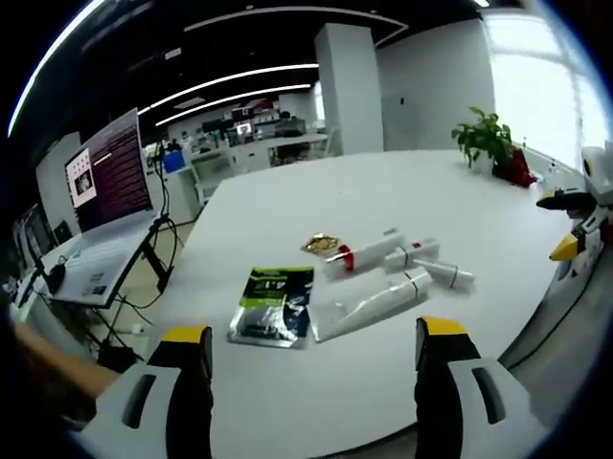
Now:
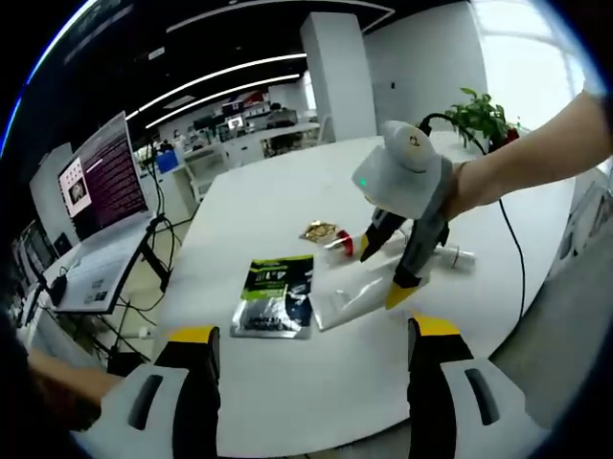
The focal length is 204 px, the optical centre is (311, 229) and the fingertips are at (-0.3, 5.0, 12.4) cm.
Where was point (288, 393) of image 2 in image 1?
[282, 401]
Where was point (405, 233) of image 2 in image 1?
[405, 251]
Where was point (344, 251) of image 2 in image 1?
[344, 265]
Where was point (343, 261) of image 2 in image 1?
[343, 275]
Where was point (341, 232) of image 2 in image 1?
[342, 247]
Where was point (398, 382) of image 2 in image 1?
[397, 393]
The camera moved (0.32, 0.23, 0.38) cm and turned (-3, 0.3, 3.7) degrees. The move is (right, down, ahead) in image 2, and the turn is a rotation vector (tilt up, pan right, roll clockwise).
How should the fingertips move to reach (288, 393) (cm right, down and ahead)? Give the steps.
In image 1: (282, 401)
Lens distortion: too large to triangulate
Estimated depth ≈ 17.5 cm
Right of the camera ≈ -2.5 cm
Down from the camera ≈ 18.6 cm
Offset = (right, down, depth) - fingertips = (-2.5, 18.6, 17.5) - (-0.3, 5.0, 12.4) = (-2.2, 13.6, 5.1) cm
Would closing now pinch that exact spot? no
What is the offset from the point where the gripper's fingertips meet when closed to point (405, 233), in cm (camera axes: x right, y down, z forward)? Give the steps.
In image 1: (405, 251)
Lens distortion: small
Without the rotation = (405, 251) rotated by (3, -0.3, -3.7) degrees = (404, 234)
Parallax in x = 404 - 405 = -1 px, too small to triangulate
Estimated depth ≈ 32.2 cm
Right of the camera ≈ 16.1 cm
Down from the camera ≈ 0.7 cm
Offset = (right, down, depth) - fingertips = (16.1, 0.7, 32.2) - (-0.3, 5.0, 12.4) = (16.4, -4.3, 19.8) cm
Would closing now pinch that exact spot? no
